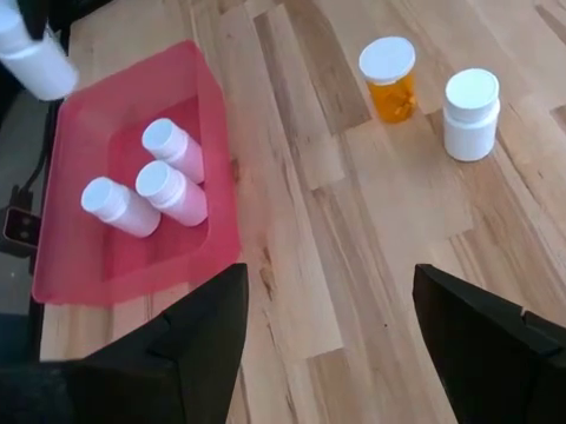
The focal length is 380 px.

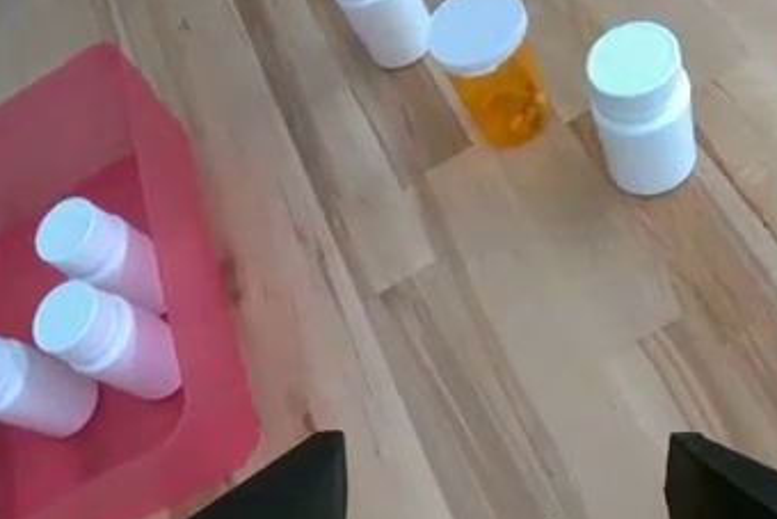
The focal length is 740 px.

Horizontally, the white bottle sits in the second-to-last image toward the right.
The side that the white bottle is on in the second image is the right.
